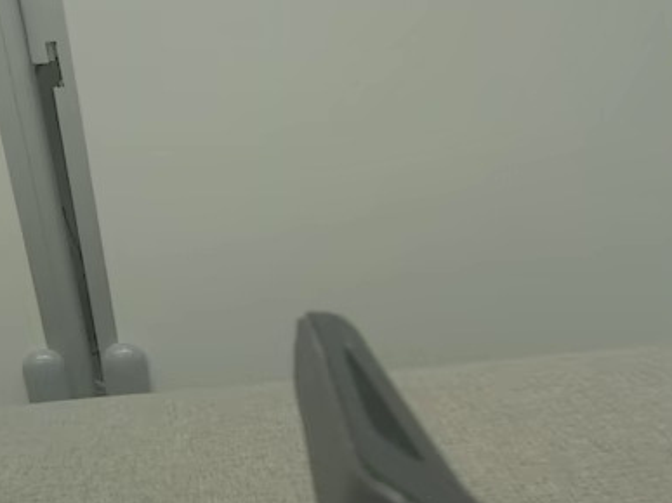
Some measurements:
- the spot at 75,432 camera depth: 376 millimetres
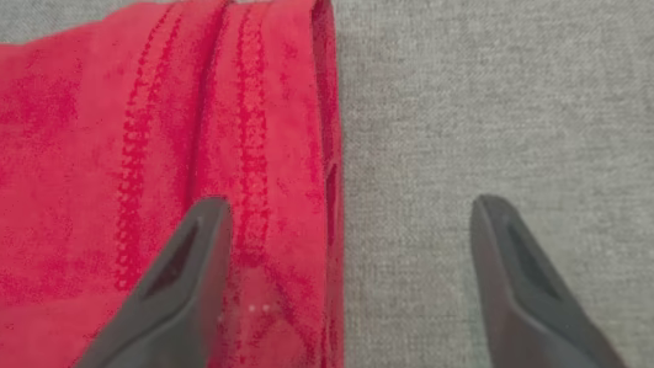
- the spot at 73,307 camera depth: 120 millimetres
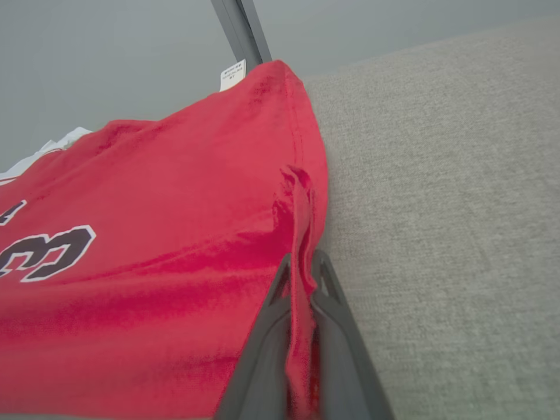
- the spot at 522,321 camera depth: 80 millimetres
